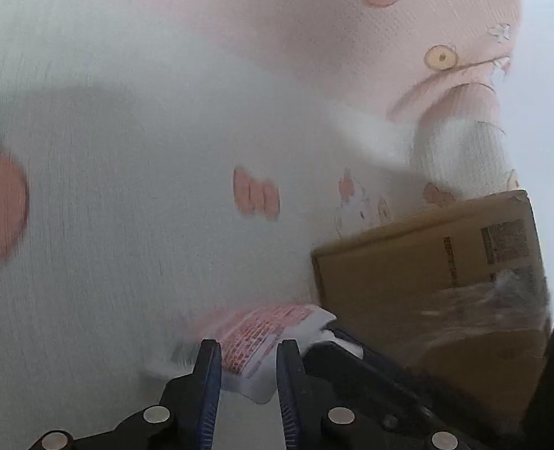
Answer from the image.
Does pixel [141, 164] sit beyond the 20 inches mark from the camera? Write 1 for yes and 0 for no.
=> 0
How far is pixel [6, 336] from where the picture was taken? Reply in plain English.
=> The depth is 3.8 inches.
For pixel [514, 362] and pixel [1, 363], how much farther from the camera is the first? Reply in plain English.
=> Around 3.7 inches, I think.
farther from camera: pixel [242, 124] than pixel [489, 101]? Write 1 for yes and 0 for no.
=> 0
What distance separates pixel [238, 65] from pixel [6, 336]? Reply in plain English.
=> About 10.6 inches apart.
